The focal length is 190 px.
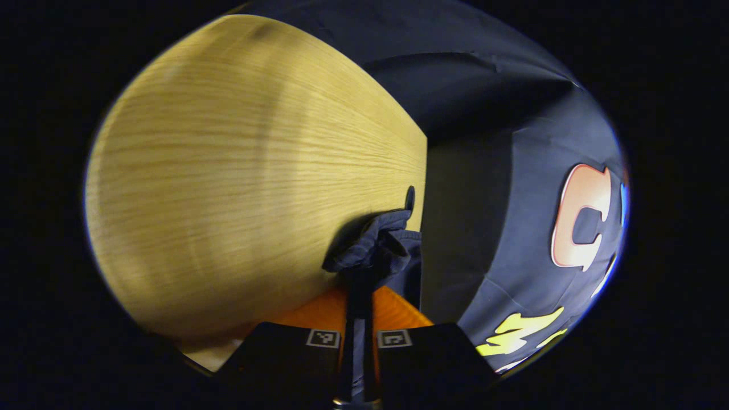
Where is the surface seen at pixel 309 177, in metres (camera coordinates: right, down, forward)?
(-0.027, -0.018, 0.089)

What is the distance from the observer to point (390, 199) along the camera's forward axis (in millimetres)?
200

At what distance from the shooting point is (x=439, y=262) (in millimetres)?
356

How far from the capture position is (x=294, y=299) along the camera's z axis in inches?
3.54

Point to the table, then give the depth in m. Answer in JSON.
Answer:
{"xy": [228, 171], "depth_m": 0.051}

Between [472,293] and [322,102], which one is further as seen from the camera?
[472,293]

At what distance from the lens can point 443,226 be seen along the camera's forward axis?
0.35 metres

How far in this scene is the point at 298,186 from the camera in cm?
8.4

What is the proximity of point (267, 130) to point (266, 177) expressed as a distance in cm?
2.3

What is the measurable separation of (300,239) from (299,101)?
81 mm

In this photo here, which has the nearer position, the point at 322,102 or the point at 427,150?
the point at 322,102

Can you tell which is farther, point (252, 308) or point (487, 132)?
point (487, 132)

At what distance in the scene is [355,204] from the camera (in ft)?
0.44

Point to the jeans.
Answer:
(376, 250)

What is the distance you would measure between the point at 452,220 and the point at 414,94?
1.010 ft

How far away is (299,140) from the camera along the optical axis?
0.08 metres

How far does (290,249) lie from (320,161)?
5.5 centimetres

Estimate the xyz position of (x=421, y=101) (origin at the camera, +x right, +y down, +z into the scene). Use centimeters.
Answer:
(12.3, -25.3, 30.3)

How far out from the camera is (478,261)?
30.1 cm
